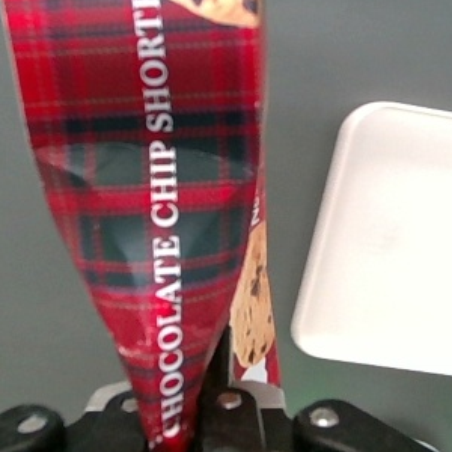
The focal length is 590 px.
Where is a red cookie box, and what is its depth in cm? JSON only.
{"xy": [142, 122], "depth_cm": 9.1}
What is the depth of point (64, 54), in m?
0.088
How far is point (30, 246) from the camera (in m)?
0.546
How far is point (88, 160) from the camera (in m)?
0.092
